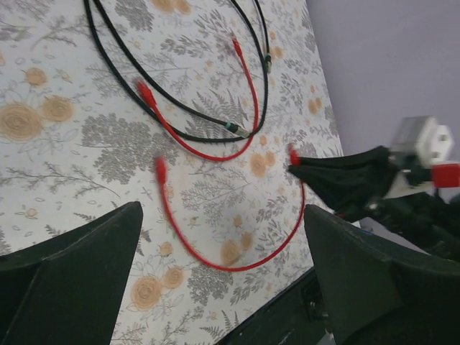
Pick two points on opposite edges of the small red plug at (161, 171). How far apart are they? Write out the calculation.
Actual size ≈ 4.0 cm
Endpoints: (161, 156), (161, 185)
Size in pixels = 185 − 156 = 29 px
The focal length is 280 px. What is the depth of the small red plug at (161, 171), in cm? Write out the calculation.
Distance = focal length × actual size ÷ size in pixels = 280 × 4.0 ÷ 29 = 38.6 cm
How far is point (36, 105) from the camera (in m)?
0.30
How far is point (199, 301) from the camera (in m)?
0.40
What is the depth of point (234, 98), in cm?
51.4
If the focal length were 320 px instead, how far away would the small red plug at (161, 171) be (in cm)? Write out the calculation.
Distance = focal length × actual size ÷ size in pixels = 320 × 4.0 ÷ 29 = 44.1 cm
